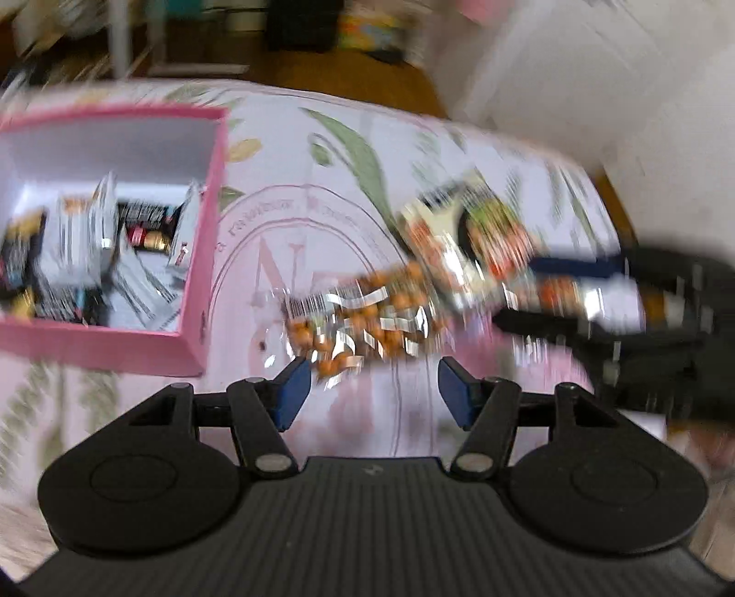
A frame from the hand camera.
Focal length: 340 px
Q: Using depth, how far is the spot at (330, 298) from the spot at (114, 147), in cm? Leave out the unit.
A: 26.7
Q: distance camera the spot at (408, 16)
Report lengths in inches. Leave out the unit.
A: 52.9
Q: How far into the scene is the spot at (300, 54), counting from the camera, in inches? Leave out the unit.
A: 49.6
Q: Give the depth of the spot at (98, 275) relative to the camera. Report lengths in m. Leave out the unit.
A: 0.213
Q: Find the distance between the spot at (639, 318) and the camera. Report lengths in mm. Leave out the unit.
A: 475
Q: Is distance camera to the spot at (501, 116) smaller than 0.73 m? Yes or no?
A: no
